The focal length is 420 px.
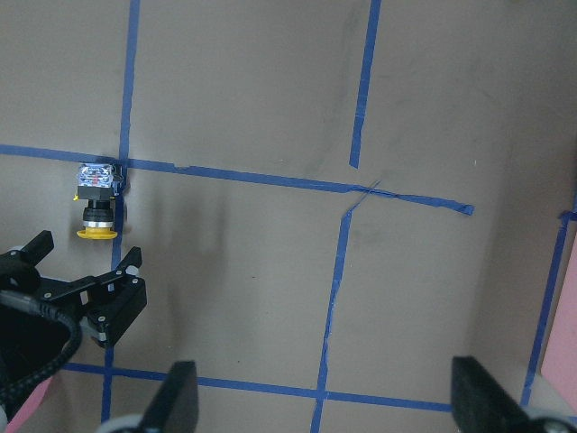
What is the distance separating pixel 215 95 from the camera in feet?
1.42

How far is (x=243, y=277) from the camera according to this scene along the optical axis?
17.92 inches

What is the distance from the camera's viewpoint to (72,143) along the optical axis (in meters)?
0.44

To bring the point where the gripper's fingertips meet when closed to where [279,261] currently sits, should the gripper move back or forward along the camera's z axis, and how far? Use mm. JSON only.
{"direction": "forward", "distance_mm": 293}

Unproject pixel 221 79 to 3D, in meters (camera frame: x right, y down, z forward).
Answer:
(-0.070, -0.143, 0.431)

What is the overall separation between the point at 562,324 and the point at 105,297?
0.46 meters

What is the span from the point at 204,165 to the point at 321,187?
0.13 meters

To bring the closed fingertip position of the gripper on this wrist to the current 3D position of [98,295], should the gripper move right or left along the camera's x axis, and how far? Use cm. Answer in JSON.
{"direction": "left", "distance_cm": 16.9}

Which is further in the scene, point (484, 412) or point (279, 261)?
point (279, 261)

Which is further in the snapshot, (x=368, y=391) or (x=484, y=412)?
(x=368, y=391)

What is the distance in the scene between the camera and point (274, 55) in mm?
429

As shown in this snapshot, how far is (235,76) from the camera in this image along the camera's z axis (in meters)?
0.43

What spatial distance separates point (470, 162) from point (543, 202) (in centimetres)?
9.1

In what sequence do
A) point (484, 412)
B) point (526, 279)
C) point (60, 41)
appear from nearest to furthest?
point (484, 412) < point (60, 41) < point (526, 279)

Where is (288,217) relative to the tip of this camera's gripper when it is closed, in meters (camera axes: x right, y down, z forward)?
(-0.013, -0.058, 0.288)

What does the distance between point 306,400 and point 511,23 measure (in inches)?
18.01

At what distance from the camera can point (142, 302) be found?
1.176 feet

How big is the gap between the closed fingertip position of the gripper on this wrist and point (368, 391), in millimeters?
347

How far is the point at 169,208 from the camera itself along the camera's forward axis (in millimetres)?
447

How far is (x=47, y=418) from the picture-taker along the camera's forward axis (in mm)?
472

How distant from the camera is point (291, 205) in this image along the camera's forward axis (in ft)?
1.47

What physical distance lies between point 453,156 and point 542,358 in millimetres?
250

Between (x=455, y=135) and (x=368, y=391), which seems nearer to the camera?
(x=455, y=135)

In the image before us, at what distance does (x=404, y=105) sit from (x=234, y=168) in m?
0.19

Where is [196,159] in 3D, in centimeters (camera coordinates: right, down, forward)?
(-9.8, -6.2, 44.1)

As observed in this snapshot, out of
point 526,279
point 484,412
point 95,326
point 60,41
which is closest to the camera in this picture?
point 484,412

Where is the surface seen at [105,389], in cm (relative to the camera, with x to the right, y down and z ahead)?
(-20.6, 19.2, 46.8)
